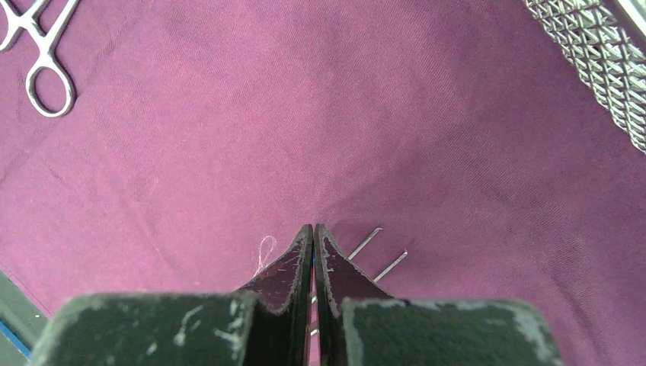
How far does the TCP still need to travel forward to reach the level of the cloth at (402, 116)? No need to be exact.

~1 inch

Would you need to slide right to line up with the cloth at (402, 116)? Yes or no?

yes

